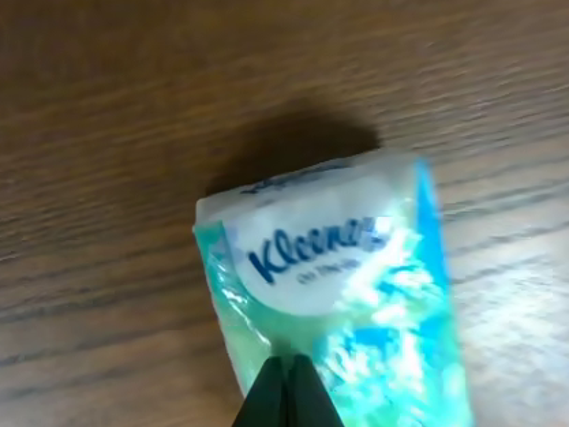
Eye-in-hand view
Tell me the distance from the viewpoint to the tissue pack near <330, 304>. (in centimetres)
approx. 9.2 centimetres
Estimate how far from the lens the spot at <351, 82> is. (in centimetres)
approx. 11.2 centimetres
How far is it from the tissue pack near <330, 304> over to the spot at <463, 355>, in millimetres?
approx. 68 millimetres
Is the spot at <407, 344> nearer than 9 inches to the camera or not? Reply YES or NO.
YES
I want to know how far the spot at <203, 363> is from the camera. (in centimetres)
approx. 12.4 centimetres
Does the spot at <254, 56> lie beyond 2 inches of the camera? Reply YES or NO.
YES
